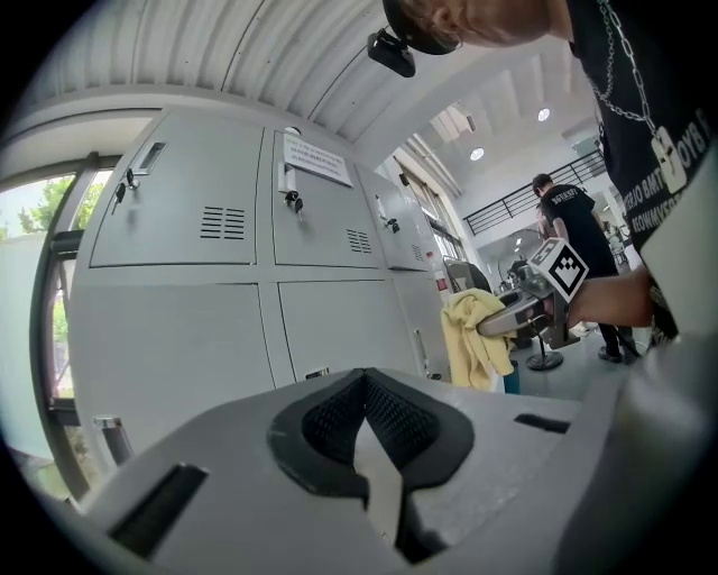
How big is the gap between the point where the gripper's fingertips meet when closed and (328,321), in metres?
0.189

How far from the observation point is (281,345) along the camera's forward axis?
22.4cm

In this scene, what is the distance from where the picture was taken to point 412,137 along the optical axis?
3.120 m

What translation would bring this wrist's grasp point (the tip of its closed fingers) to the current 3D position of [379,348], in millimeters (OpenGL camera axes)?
(34, -79, -233)

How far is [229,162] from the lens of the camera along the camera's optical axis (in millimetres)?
242

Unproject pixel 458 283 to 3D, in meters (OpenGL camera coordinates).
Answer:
(1.227, 0.030, -1.948)

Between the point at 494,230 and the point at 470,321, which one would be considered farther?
the point at 494,230

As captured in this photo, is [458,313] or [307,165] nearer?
[458,313]

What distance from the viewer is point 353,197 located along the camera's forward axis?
18.34 inches

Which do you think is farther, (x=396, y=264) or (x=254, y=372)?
(x=396, y=264)

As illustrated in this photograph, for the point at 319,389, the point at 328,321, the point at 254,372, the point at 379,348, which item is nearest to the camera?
the point at 319,389

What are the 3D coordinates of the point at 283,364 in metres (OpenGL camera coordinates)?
(-0.109, -0.112, -0.217)

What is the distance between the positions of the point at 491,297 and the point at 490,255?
585.0 cm

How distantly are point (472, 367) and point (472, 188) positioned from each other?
249.61 inches

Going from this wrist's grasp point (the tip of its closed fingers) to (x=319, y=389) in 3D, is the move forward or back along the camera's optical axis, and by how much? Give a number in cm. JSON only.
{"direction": "back", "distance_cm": 3.4}

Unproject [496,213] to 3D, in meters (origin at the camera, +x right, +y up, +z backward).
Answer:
(4.176, 2.210, -4.147)

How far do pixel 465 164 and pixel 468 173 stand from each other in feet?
1.174

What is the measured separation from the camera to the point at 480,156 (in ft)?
12.402

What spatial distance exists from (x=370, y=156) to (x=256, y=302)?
1695 millimetres

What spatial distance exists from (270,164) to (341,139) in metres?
1.429

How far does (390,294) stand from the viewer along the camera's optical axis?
1.395 feet

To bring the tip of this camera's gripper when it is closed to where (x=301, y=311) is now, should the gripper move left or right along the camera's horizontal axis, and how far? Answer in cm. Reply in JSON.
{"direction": "left", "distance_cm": 10.2}

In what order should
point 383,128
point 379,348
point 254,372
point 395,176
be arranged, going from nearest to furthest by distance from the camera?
1. point 254,372
2. point 379,348
3. point 383,128
4. point 395,176

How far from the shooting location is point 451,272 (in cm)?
199.1

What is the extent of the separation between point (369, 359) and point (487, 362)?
8.29 inches

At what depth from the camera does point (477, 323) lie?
238mm

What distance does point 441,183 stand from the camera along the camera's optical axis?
4.493 meters
